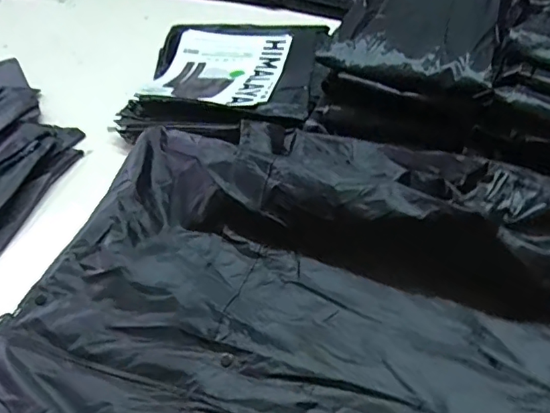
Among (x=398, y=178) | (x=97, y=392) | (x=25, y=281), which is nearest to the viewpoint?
(x=97, y=392)

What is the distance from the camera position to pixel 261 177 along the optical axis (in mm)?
638

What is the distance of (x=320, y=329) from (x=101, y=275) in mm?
274

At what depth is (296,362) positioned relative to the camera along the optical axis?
53.0 centimetres

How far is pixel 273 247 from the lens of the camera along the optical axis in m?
0.652

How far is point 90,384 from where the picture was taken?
1.774ft

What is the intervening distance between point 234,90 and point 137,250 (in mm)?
348

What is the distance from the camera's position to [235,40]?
40.71 inches

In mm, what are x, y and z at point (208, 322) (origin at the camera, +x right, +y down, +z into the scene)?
(-74, 129, 573)

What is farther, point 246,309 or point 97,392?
point 246,309

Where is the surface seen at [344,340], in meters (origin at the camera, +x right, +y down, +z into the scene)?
(0.074, 0.143, 0.549)

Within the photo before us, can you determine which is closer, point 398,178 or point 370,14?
point 398,178

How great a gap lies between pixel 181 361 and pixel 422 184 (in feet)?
1.160

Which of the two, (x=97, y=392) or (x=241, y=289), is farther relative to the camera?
(x=241, y=289)

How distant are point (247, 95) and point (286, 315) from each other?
0.402 meters

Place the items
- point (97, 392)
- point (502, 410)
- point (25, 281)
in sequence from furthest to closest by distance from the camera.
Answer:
point (25, 281) > point (97, 392) > point (502, 410)

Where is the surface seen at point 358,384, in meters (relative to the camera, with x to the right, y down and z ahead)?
(0.083, 0.177, 0.513)

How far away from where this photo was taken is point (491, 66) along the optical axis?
636 millimetres

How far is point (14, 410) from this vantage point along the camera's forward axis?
50.3 cm

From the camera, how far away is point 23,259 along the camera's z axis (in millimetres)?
719

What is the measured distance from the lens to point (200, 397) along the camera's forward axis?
0.509 metres

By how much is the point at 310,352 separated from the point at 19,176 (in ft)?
1.693

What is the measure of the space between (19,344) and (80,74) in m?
0.658
